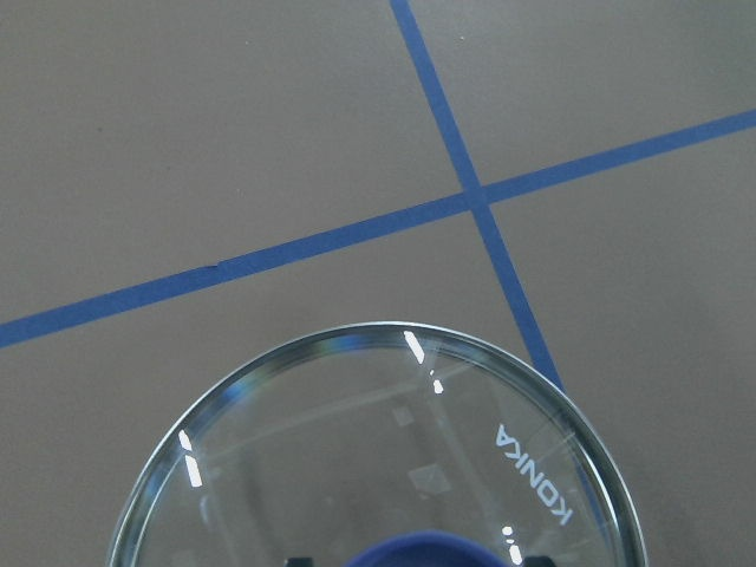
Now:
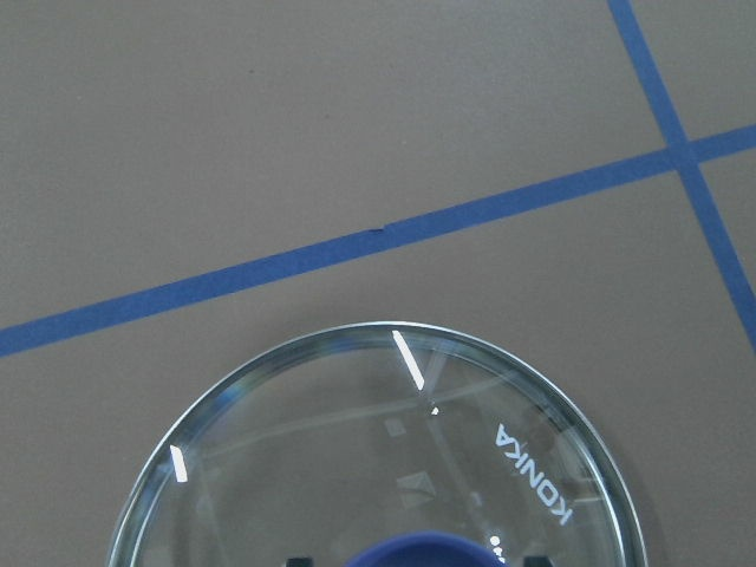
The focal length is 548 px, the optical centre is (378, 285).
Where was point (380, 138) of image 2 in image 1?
[216, 186]
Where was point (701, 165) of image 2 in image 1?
[490, 206]
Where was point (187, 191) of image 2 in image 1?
[37, 236]
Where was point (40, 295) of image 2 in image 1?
out of view
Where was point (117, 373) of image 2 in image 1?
out of view
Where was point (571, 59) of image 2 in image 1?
[383, 117]
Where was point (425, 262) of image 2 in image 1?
[255, 293]
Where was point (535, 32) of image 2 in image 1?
[354, 94]
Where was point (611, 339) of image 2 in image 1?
hidden
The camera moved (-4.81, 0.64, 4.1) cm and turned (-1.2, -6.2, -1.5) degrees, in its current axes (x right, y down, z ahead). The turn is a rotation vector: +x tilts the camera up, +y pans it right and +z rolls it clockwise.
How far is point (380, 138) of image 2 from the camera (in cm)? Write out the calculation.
In image 1: (216, 186)
Lens distortion: small
Corrected for the turn = (216, 186) rotated by (1.2, 6.2, 1.5) degrees = (281, 173)
Shift in x = 281 - 380 = -99 px
Pixels from centre = 281 - 378 = -97 px
Depth = (focal length * move right - pixels from centre * move ahead) / shift = (548 * (-4.81) - (-97) * 4.1) / (-99) = (-2635.88 - (-397.7)) / (-99) = -2238.18 / (-99) = 22.6 cm
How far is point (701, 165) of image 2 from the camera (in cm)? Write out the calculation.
In image 1: (490, 206)
Lens distortion: small
Corrected for the turn = (490, 206) rotated by (1.2, 6.2, 1.5) degrees = (556, 196)
Shift in x = 556 - 701 = -145 px
Pixels from centre = 556 - 378 = 178 px
Depth = (focal length * move right - pixels from centre * move ahead) / shift = (548 * (-4.81) - 178 * 4.1) / (-145) = (-2635.88 - 729.8) / (-145) = -3365.68 / (-145) = 23.2 cm
